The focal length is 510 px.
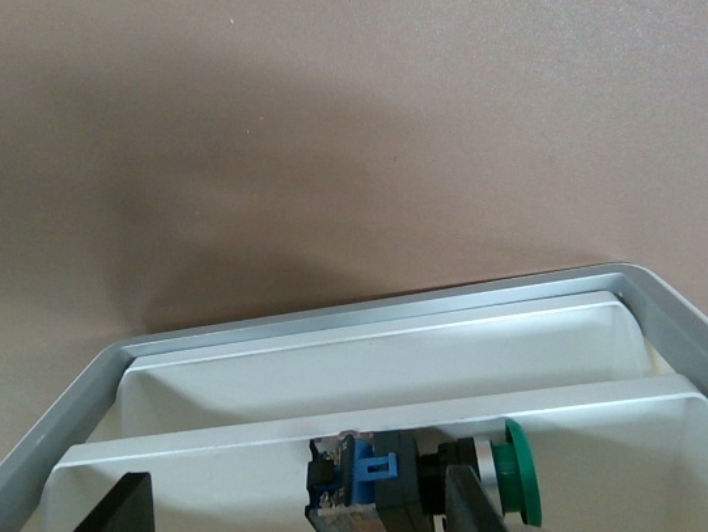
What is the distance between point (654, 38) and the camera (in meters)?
0.207

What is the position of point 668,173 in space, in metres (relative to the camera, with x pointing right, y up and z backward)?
(0.138, 0.040, -0.228)

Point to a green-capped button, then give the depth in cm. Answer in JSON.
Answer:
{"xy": [415, 488], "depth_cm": 16.3}

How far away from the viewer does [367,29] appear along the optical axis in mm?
212

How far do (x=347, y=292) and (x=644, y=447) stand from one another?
147 mm

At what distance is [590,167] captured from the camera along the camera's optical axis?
0.230 m

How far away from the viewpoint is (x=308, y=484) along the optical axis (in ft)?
0.574

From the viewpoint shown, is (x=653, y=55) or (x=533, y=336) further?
(x=533, y=336)

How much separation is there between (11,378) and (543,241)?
328mm

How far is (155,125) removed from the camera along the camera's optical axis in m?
0.235

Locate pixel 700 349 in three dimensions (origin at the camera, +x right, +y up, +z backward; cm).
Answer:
(12.1, -2.9, -17.9)

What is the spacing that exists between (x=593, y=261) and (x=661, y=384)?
0.283 feet

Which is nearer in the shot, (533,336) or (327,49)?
(327,49)

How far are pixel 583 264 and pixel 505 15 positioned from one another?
11.9 cm

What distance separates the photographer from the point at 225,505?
7.87 inches

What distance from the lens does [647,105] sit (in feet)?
0.713

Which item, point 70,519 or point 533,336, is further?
point 533,336

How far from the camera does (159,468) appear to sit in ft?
0.653
